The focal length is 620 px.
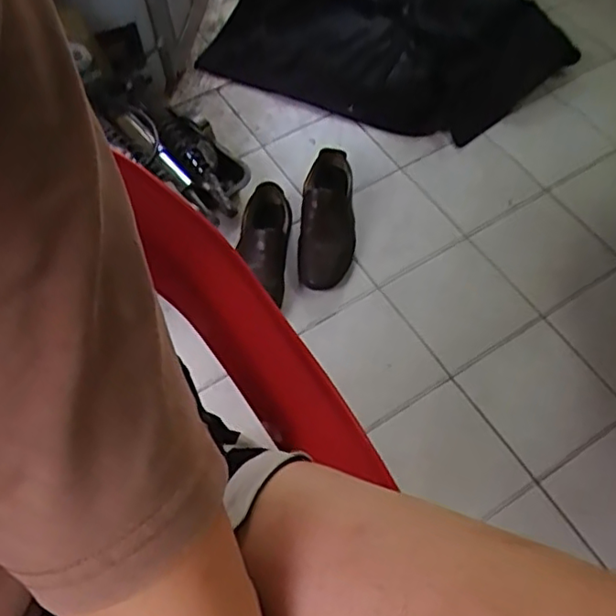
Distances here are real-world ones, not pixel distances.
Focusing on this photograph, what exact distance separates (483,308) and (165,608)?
0.96m

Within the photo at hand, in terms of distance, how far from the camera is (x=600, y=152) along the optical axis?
4.222ft

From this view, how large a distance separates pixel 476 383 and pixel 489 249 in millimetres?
280

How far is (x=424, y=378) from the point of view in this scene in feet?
3.36

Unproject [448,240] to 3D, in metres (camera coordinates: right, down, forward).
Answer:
(0.262, -0.126, 1.142)

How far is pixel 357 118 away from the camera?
1304 millimetres

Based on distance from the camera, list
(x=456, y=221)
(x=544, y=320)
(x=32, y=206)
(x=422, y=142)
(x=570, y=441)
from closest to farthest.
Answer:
(x=32, y=206) → (x=570, y=441) → (x=544, y=320) → (x=456, y=221) → (x=422, y=142)

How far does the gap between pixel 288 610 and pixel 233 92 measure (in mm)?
1250

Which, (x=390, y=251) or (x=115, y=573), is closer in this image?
(x=115, y=573)

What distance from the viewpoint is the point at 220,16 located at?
1498mm

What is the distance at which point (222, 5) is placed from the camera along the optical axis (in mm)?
1529

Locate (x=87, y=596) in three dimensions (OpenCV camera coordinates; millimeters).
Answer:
(-73, 96, 206)

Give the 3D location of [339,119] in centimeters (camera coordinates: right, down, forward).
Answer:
(6.5, -39.6, 129.0)

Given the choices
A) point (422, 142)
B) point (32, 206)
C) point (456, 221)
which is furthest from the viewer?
point (422, 142)

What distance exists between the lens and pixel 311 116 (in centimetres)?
130.8

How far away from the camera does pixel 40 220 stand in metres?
0.19

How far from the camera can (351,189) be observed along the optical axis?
1.21 m

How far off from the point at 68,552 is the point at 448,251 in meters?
1.00

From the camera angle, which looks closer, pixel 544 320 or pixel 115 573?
pixel 115 573

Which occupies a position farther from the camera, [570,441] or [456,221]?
[456,221]

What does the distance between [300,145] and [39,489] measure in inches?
45.64

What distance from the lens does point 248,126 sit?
131.3 centimetres

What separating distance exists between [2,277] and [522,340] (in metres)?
0.96
